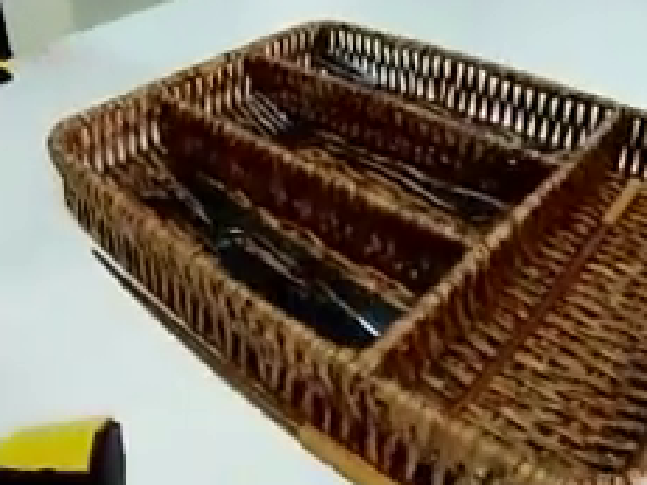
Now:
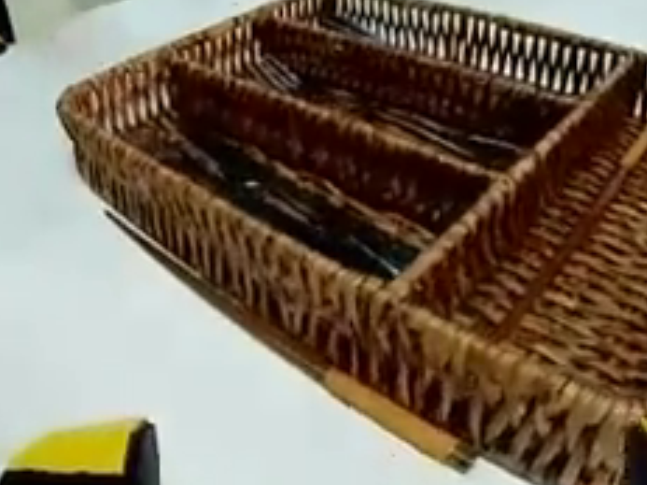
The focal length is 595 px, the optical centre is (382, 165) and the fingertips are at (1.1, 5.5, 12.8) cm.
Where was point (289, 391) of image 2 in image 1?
[265, 442]
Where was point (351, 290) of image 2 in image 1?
[324, 359]
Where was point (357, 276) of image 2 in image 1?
[330, 346]
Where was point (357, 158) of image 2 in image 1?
[339, 213]
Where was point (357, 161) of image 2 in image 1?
[339, 215]
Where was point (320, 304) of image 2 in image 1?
[296, 364]
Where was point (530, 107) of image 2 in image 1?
[514, 162]
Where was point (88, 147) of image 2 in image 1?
[77, 186]
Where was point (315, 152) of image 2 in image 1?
[298, 203]
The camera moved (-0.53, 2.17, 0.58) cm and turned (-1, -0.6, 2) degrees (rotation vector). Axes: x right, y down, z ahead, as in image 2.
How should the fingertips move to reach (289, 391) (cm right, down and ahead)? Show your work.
In image 1: (265, 442)
Lens distortion: too large to triangulate
Estimated depth ≈ 20.7 cm
Right of the camera ≈ -3.4 cm
Down from the camera ≈ 8.4 cm
Offset = (right, down, depth) − fingertips = (-3.4, 8.4, 20.7) − (1.1, 5.5, 12.8) = (-4.5, 2.9, 7.9) cm
Is that point where the fingertips would close? no
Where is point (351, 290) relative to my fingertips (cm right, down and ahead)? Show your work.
In image 1: (324, 359)
Lens distortion: too large to triangulate
Estimated depth ≈ 18.2 cm
Right of the camera = (x − centre x) × depth / focal length = (351 − 382) × 18.2 / 595 = -0.9 cm
Down from the camera = (y − centre y) × depth / focal length = (290 − 165) × 18.2 / 595 = 3.8 cm
Offset = (right, down, depth) − fingertips = (-0.9, 3.8, 18.2) − (1.1, 5.5, 12.8) = (-2.0, -1.7, 5.4) cm
Is that point where the fingertips would close? no
